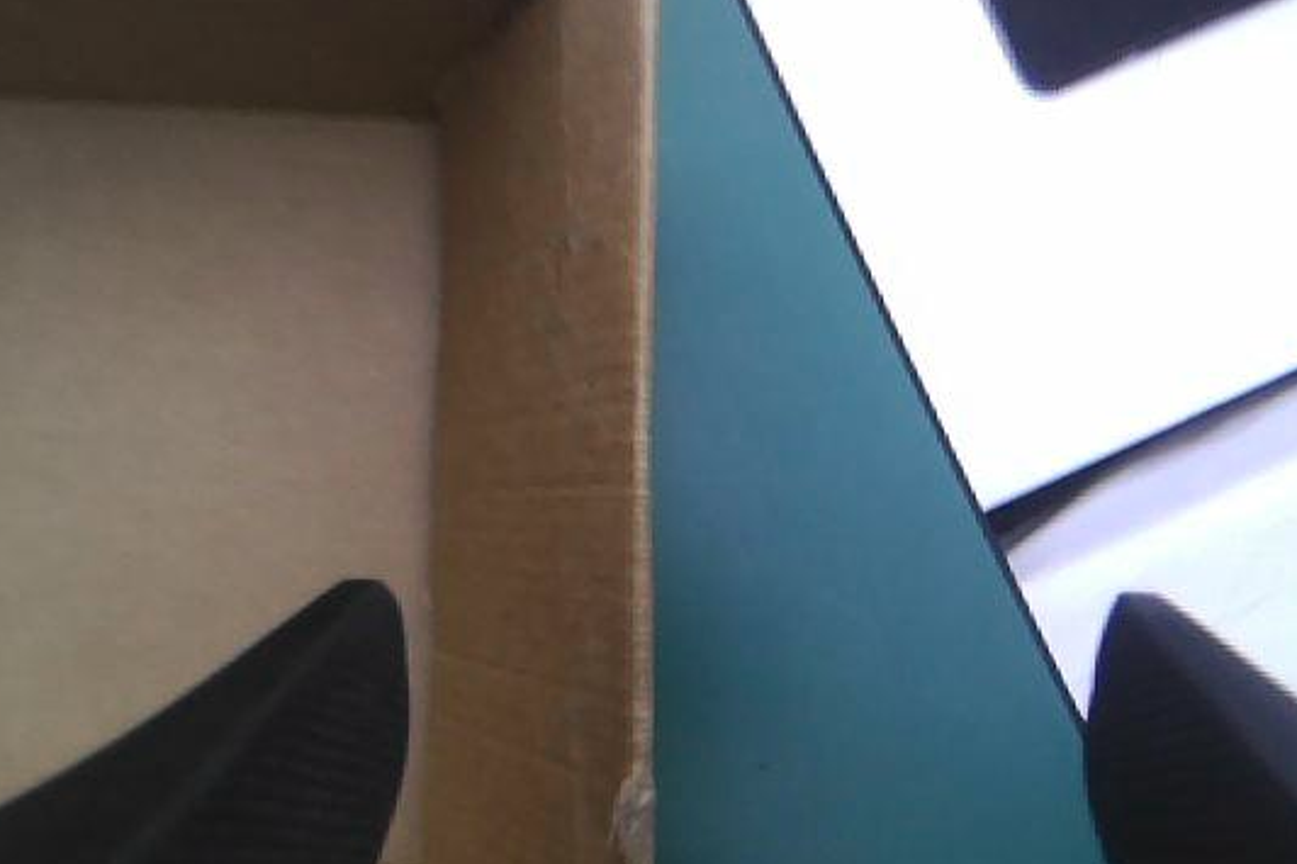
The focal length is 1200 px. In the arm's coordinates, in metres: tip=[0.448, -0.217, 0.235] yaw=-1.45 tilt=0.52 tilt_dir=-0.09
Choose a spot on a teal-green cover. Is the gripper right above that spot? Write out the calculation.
Teal-green cover: pixel (877, 823)
Where the gripper would land: (657, 590)
Gap right in the picture ≈ 0.052 m
Gap up in the picture ≈ -0.052 m
Picture right, in the arm's axes = (cos(yaw), sin(yaw)) = (cos(-1.45), sin(-1.45)) = (0.121, -0.993)
Picture up, in the arm's axes = (-sin(yaw), cos(yaw)) = (0.993, 0.121)
Move = gap right × picture right + gap up × picture up = 0.052 × (0.121, -0.993) + (-0.052) × (0.993, 0.121) = (-0.045, -0.058) m
Goal = tip + move = (0.448, -0.217) + (-0.045, -0.058) = (0.403, -0.275) m
Length of the move = √((-0.045)² + (-0.058)²) = 0.073 m
Lined up (within 0.02 m)? 0.073 ≥ 0.02, so no
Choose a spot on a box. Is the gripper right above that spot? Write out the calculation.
Box: pixel (310, 144)
Where the gripper would land: (657, 590)
Gap right in the picture ≈ -0.081 m
Gap up in the picture ≈ 0.097 m
Picture right, in the arm's axes = (cos(yaw), sin(yaw)) = (cos(-1.45), sin(-1.45)) = (0.121, -0.993)
Picture up, in the arm's axes = (-sin(yaw), cos(yaw)) = (0.993, 0.121)
Move = gap right × picture right + gap up × picture up = -0.081 × (0.121, -0.993) + 0.097 × (0.993, 0.121) = (0.087, 0.092) m
Goal = tip + move = (0.448, -0.217) + (0.087, 0.092) = (0.535, -0.125) m
Length of the move = √(0.087² + 0.092²) = 0.127 m
Lined up (within 0.02 m)? 0.127 ≥ 0.02, so no
